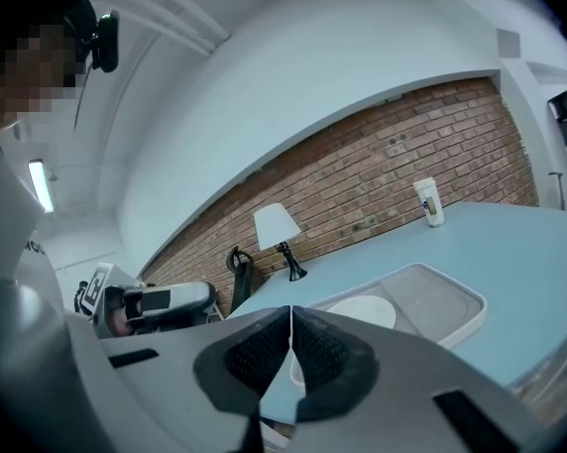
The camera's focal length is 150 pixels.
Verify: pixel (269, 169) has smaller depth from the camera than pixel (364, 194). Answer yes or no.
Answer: no
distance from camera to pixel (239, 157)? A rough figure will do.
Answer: Estimated at 89 centimetres.
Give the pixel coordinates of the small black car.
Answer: I'd need a view that shows the small black car, and this one doesn't.
